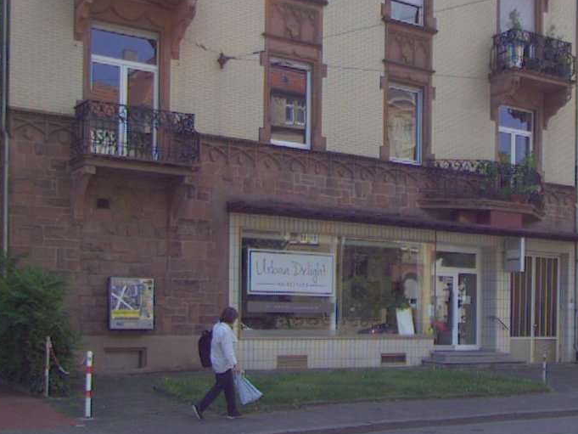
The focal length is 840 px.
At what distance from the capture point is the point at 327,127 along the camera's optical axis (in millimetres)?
20623

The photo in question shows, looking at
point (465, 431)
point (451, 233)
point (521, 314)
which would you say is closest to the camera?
point (465, 431)

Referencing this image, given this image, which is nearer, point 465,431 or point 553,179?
point 465,431

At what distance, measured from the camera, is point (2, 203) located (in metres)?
16.6

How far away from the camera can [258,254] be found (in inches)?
759

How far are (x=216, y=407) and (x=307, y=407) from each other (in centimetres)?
141

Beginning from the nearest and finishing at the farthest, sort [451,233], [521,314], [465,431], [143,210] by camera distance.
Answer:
1. [465,431]
2. [143,210]
3. [451,233]
4. [521,314]

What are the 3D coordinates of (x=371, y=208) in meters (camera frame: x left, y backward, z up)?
(-1.98, -19.94, 0.18)

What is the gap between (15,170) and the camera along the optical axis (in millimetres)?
16802

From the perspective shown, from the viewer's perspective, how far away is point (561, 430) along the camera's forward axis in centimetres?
1055

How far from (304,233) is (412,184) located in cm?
323

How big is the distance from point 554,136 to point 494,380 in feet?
37.5

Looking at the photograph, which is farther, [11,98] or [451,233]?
[451,233]

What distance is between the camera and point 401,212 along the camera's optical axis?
2043cm

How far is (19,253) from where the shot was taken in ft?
54.7

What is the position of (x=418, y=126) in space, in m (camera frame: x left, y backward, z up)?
(-3.44, -22.24, 2.28)

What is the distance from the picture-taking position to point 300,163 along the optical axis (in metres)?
20.1

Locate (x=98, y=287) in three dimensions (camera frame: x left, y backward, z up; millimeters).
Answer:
(3907, -17361, -1416)

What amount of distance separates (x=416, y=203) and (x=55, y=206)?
9.34 metres

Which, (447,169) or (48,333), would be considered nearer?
(48,333)

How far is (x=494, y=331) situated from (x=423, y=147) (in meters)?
5.37

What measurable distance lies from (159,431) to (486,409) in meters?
5.52

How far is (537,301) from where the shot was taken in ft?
79.7
